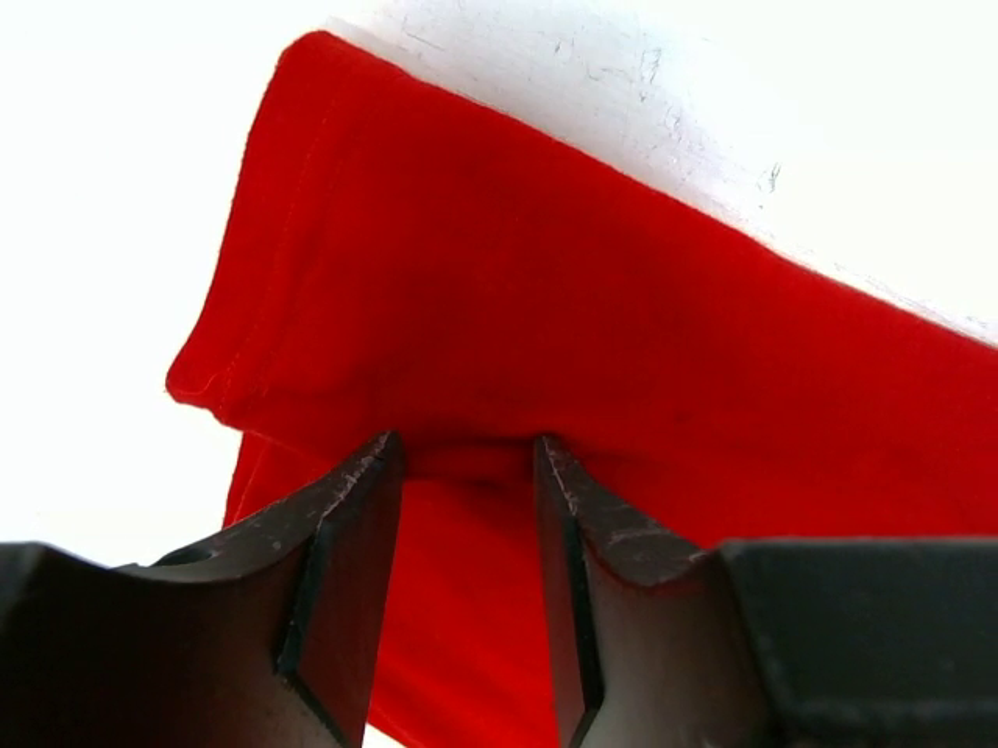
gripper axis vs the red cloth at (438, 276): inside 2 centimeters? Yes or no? no
